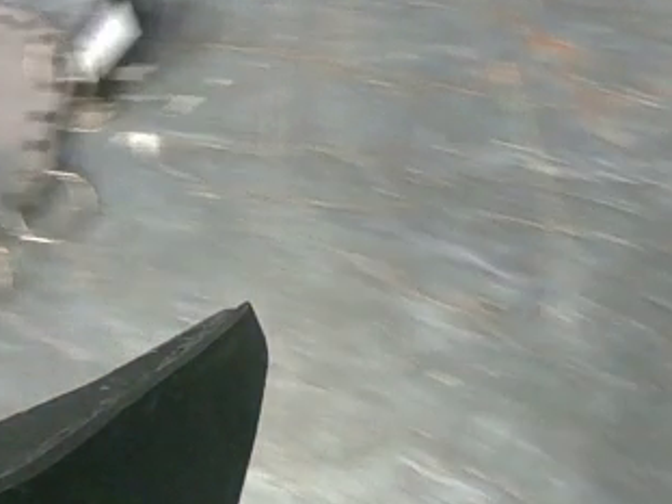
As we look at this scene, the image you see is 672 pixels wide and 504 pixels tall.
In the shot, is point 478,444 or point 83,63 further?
point 83,63

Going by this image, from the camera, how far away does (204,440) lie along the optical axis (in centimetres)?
13.0

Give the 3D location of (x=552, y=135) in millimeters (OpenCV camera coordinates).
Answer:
(65, -35, 274)

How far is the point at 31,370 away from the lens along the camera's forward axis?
0.314 metres

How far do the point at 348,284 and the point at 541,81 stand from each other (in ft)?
0.278

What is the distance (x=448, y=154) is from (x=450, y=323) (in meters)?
0.051

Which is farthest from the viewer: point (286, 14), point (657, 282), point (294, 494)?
point (286, 14)

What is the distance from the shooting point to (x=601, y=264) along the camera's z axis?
26.4cm

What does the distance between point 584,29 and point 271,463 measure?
16.0 cm

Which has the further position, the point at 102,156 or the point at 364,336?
the point at 102,156

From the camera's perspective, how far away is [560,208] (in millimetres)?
270

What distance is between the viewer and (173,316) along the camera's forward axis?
0.302m

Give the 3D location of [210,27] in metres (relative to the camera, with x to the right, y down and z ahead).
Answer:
(-0.038, -0.072, 0.312)

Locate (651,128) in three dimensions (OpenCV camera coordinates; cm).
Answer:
(9.3, -3.7, 26.5)

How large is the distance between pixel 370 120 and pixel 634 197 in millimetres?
85

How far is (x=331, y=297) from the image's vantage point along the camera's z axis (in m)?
0.288

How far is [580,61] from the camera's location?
0.274m

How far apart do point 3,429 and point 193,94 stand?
0.712 ft

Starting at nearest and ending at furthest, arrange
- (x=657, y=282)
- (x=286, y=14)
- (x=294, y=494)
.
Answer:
(x=657, y=282)
(x=294, y=494)
(x=286, y=14)

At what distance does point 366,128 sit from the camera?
29.2 centimetres

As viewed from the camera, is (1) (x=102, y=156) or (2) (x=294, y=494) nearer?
(2) (x=294, y=494)

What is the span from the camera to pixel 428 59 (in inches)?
11.37

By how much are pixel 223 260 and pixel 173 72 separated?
0.064 metres
